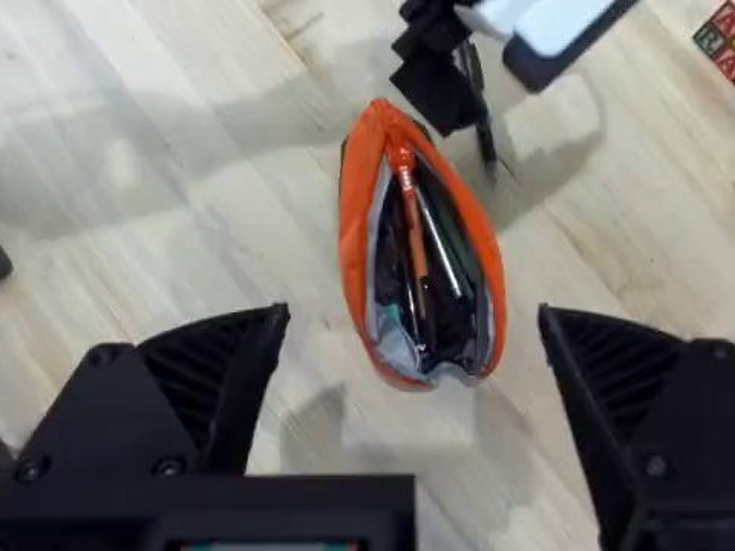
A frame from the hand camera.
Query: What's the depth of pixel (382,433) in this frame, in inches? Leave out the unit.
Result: 17.5
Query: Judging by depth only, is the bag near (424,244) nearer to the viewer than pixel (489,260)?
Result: Nope
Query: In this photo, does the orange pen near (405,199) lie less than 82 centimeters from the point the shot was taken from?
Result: Yep
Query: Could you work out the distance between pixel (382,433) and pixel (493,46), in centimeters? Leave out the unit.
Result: 36.5
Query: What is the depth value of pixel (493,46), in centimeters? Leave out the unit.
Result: 51.7
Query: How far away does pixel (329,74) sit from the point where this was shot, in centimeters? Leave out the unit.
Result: 50.5
